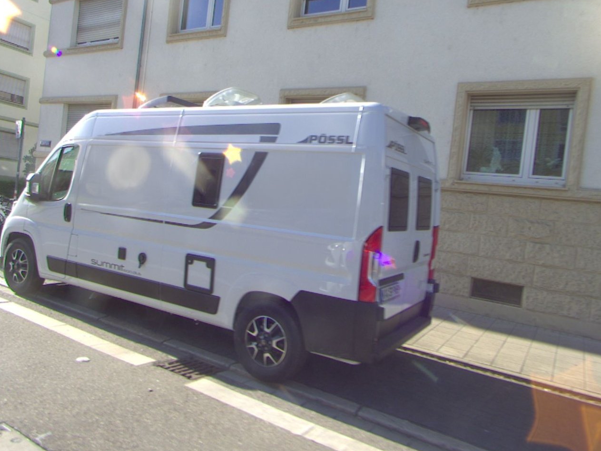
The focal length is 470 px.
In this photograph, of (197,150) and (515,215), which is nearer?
(197,150)

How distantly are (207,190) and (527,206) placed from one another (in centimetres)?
510

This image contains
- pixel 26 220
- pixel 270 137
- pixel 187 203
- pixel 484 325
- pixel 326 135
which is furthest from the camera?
pixel 484 325

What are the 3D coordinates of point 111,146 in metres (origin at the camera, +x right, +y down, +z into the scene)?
(-2.20, -0.87, 5.36)

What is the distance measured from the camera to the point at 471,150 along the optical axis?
27.4 ft

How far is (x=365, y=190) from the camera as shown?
3.80 meters

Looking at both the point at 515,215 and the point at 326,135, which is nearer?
the point at 326,135

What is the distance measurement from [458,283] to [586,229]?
202 centimetres

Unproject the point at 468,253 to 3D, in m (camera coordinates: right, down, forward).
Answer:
(2.81, 0.45, 7.95)

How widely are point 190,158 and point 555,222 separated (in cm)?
569

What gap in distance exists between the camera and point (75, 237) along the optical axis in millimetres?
5582

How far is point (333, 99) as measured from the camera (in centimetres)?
469

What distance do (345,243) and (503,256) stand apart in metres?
4.81

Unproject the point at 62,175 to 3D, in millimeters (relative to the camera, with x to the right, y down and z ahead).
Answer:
(-3257, -653, 6303)

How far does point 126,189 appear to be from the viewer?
6.00 meters

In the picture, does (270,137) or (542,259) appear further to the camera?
(542,259)

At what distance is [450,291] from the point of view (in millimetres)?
8058

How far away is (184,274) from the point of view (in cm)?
477

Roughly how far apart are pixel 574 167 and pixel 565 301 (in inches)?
77.0

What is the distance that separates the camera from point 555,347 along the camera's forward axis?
249 inches

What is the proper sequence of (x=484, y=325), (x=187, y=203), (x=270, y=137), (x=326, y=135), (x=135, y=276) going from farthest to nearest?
(x=484, y=325), (x=135, y=276), (x=187, y=203), (x=270, y=137), (x=326, y=135)

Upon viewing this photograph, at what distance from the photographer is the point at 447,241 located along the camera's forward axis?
813cm

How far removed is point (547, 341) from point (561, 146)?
3086mm
